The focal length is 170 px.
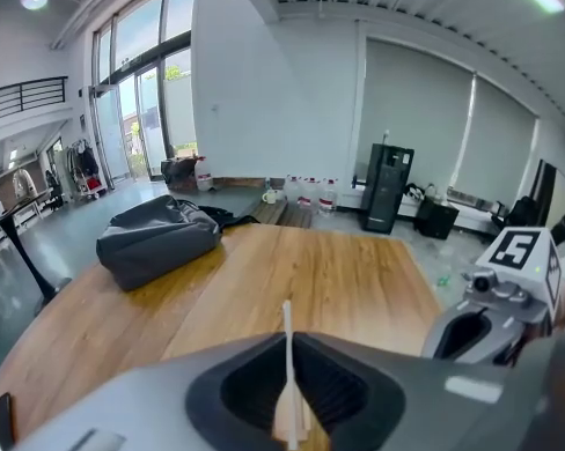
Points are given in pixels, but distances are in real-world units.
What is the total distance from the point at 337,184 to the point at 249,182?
1.338 m

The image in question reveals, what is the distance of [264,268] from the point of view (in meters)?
0.411

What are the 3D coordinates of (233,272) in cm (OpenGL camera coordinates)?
(-11.8, -11.1, -39.8)

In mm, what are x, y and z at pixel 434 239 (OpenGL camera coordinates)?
(2186, -153, -2030)

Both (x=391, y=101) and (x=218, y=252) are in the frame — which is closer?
(x=218, y=252)

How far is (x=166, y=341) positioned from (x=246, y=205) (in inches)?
75.30

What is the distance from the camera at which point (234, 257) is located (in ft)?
1.476

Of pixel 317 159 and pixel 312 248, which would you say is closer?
pixel 312 248

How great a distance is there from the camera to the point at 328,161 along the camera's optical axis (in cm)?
235.9

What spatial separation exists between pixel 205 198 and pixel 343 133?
2.060m

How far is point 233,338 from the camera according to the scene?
25.1 cm

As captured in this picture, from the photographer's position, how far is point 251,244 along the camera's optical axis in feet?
1.658

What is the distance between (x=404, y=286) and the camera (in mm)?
349

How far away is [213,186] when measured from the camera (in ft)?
8.941

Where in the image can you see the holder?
[287, 319]

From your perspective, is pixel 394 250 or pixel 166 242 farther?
pixel 394 250

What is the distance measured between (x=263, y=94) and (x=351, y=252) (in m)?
2.532

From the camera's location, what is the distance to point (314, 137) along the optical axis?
7.387ft
